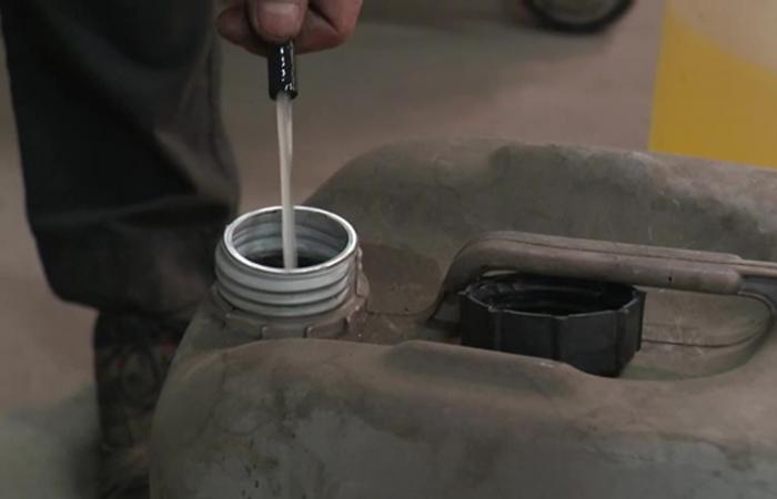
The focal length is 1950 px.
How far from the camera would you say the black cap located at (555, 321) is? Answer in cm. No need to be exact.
approx. 74 cm
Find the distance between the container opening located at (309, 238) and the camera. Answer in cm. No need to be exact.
approx. 80 cm
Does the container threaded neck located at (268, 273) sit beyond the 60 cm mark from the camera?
yep
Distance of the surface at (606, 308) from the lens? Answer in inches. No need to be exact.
approx. 30 in
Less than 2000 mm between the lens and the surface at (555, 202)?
yep
